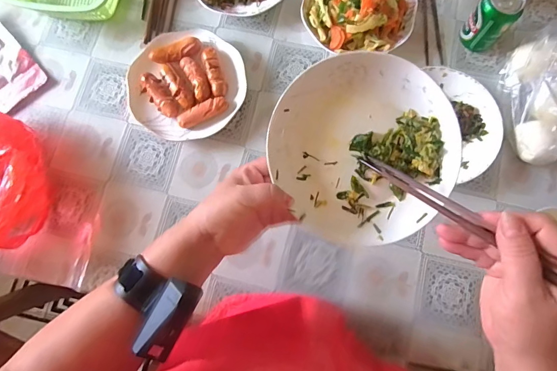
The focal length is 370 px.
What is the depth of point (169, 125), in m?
0.622
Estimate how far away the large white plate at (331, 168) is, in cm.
39.7
